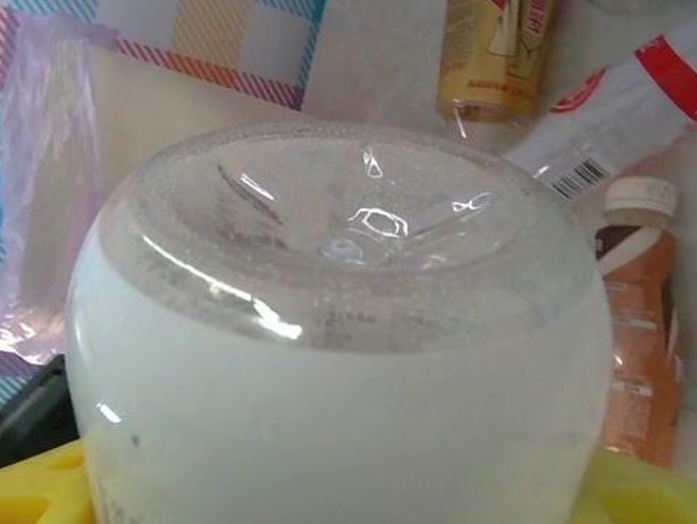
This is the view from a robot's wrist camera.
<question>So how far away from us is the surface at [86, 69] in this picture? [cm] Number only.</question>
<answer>35.9</answer>
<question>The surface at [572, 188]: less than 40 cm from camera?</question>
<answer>yep</answer>
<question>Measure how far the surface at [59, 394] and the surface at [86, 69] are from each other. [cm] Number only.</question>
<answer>27.9</answer>
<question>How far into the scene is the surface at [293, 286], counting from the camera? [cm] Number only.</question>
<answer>6.9</answer>
